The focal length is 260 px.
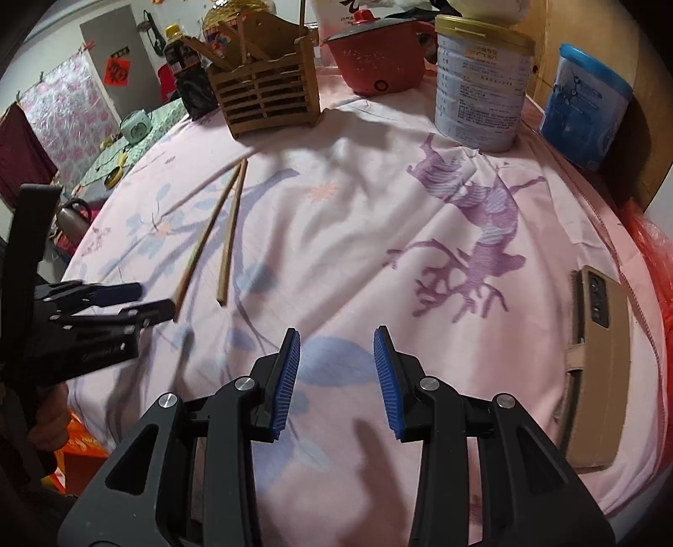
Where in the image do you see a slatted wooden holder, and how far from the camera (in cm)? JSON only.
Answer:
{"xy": [269, 99], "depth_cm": 30.5}

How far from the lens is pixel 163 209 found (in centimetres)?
29.3

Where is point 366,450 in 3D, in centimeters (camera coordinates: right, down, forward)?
(1.8, 10.9, 12.8)

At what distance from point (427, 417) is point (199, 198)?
0.329m

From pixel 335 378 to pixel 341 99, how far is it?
0.442 metres

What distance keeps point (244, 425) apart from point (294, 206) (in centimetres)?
21.5

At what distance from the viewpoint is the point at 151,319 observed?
5.98 inches

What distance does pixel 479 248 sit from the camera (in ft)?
0.638

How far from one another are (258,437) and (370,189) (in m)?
0.233

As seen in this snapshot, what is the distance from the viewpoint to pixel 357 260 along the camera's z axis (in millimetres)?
207

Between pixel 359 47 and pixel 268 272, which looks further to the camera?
pixel 359 47

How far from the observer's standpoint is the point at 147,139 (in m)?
1.205

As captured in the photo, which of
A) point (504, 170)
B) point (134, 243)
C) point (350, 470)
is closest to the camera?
point (350, 470)

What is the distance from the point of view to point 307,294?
0.643 feet

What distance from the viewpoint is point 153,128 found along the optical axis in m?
1.261

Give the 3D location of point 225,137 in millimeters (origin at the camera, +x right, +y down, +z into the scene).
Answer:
(-193, -226, 376)

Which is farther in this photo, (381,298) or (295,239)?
(295,239)

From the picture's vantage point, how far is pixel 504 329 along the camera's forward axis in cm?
15.1

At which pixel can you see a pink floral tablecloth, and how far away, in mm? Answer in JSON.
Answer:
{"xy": [337, 202], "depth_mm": 245}
